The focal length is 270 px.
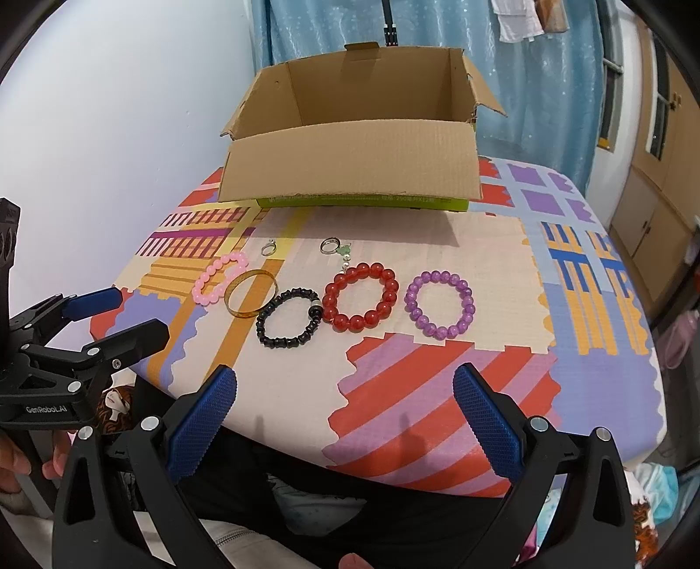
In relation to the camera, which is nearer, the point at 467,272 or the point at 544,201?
the point at 467,272

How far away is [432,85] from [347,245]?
1.161 ft

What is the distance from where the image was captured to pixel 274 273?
0.292 meters

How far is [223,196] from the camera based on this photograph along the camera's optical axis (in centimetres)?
29.9

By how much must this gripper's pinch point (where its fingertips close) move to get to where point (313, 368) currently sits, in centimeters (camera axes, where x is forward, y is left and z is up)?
(8.4, 2.6, -2.5)

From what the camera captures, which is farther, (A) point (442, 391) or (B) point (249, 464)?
(B) point (249, 464)

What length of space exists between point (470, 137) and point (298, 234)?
0.234 meters

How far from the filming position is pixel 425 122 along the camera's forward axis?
232 millimetres

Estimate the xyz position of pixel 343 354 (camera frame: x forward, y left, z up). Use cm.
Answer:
(21.8, 0.0, -5.0)

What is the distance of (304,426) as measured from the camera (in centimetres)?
18.4

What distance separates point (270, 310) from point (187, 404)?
0.182m

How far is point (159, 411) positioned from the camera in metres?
0.249

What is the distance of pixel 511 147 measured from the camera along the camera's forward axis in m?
1.011

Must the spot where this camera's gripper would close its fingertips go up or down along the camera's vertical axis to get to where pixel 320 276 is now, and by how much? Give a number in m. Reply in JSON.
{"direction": "up", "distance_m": 0.054}

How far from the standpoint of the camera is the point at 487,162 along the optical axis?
400 millimetres

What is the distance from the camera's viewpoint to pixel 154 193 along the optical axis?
784 millimetres

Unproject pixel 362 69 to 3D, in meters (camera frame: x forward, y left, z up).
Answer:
(0.360, -0.033, 0.405)

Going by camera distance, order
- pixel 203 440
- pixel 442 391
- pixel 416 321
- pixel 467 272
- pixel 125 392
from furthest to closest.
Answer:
pixel 125 392 > pixel 467 272 > pixel 416 321 > pixel 442 391 > pixel 203 440

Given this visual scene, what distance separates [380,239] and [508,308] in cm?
15.8

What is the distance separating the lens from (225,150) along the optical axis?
3.560 feet

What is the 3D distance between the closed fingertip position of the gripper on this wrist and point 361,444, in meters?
0.081

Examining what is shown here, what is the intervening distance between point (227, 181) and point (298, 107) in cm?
28.2

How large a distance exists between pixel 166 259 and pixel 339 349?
0.325 meters

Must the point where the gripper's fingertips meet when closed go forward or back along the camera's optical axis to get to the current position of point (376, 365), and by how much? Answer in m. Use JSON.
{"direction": "forward", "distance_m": 0.077}

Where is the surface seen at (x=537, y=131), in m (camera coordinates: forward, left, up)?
(0.930, -1.004, 0.841)

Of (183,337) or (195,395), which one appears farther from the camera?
(183,337)

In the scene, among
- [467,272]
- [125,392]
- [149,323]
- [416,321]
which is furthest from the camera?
[125,392]
